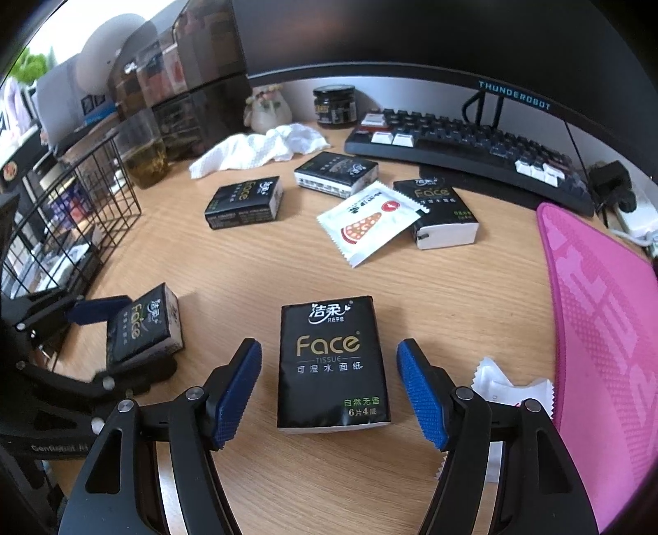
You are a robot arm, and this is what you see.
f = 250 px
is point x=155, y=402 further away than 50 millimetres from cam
yes
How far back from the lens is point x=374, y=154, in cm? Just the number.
24.8
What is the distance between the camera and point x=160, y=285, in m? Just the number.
0.145
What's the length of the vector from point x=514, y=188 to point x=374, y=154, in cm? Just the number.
15.8
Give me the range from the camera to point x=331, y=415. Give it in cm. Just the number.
9.1
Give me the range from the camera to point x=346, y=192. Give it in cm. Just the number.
20.0
